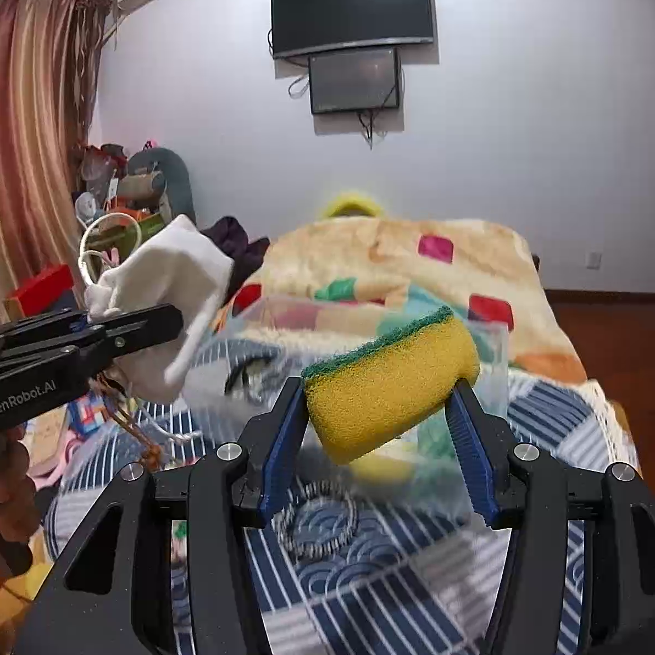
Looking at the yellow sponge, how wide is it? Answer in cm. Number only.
3.1
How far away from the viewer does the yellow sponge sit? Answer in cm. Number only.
10.3
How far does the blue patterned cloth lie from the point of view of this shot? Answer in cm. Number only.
15.9
